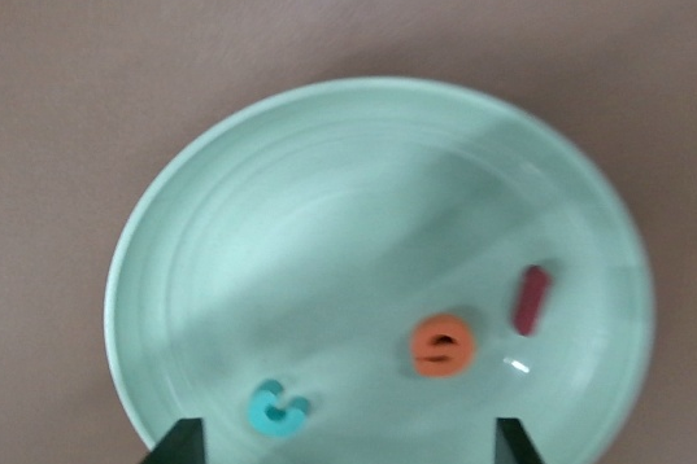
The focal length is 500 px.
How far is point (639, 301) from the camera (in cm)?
18.1
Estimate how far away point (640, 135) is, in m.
0.188
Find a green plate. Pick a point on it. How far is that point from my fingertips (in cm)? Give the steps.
Where the fingertips would meet: at (351, 430), depth ≈ 16.4 cm
Green plate: at (345, 211), depth ≈ 18.8 cm
Forward = object depth - fingertip depth = 18.8 - 16.4 = 2.4 cm
Right of the fingertips ≈ -0.3 cm
Down from the fingertips ≈ -7.3 cm
Distance = √(forward² + right² + down²) = √(2.4² + (-0.3)² + (-7.3)²) = 7.7 cm
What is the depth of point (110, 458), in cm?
22.7
